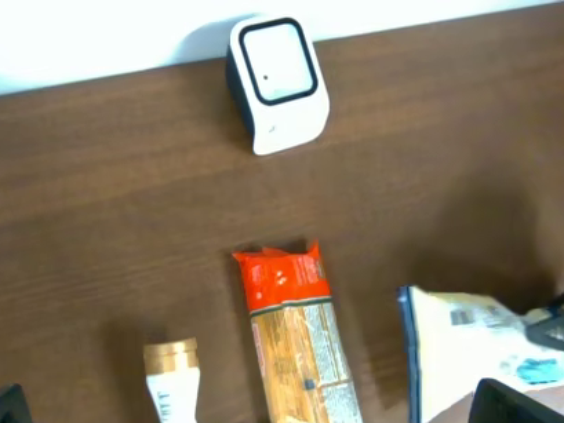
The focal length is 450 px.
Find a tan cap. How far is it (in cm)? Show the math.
Position in the image: (171, 357)
Endpoints: (145, 360), (196, 352)
Size in pixels = √((196 - 145)² + (360 - 352)²) = 52 px
Physical size ≈ 4.4 cm
Depth = focal length · physical size / size in pixels = 450 · 4.4 / 52 = 38.1 cm
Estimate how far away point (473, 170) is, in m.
0.562
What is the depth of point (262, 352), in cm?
43.3
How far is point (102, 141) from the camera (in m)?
0.496
